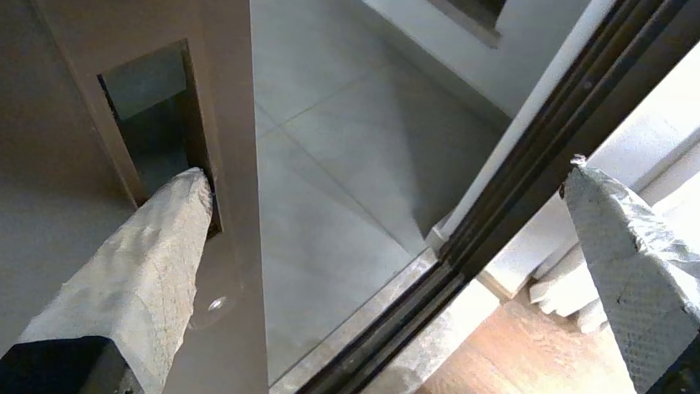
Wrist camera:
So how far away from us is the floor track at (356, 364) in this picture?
~44.9 inches
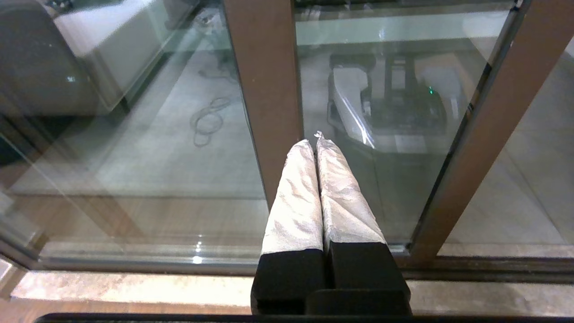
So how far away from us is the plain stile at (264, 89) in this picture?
~15.7 inches
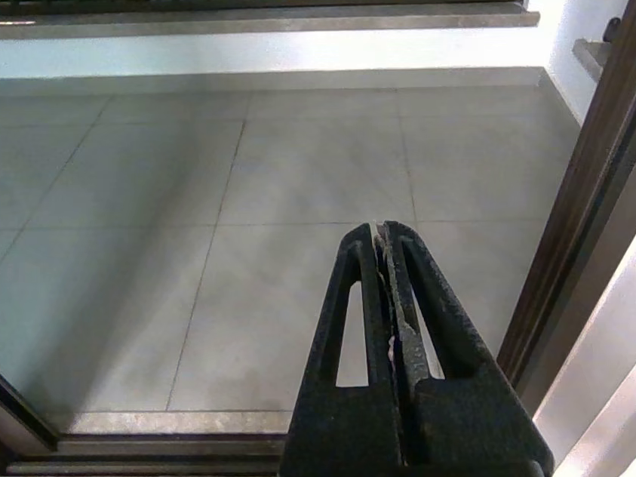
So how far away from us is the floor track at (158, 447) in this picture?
~37.6 inches
